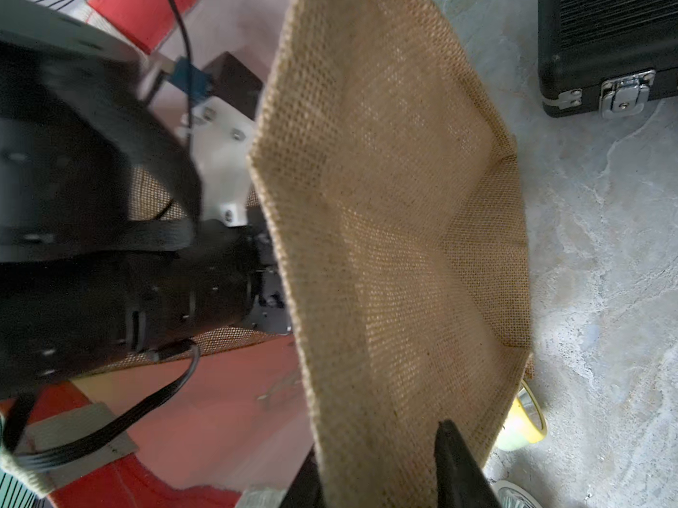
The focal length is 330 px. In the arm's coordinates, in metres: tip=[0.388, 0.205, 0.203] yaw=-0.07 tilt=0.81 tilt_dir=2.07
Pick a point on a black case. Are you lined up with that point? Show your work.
Black case: at (650, 22)
Going straight down, the gripper lands at: (503, 366)
Offset right in the picture ≈ 0.107 m
Offset up in the picture ≈ 0.200 m
Picture right, in the arm's axes = (cos(yaw), sin(yaw)) = (cos(-0.07), sin(-0.07)) = (0.998, -0.070)
Picture up, in the arm's axes = (-sin(yaw), cos(yaw)) = (0.070, 0.998)
Move = offset right × picture right + offset up × picture up = 0.107 × (0.998, -0.070) + 0.200 × (0.070, 0.998) = (0.121, 0.192) m
New position = tip + move = (0.388, 0.205) + (0.121, 0.192) = (0.509, 0.397) m
Distance to move = √(0.121² + 0.192²) = 0.227 m
Lined up (within 0.02 m)? 0.227 ≥ 0.02, so no
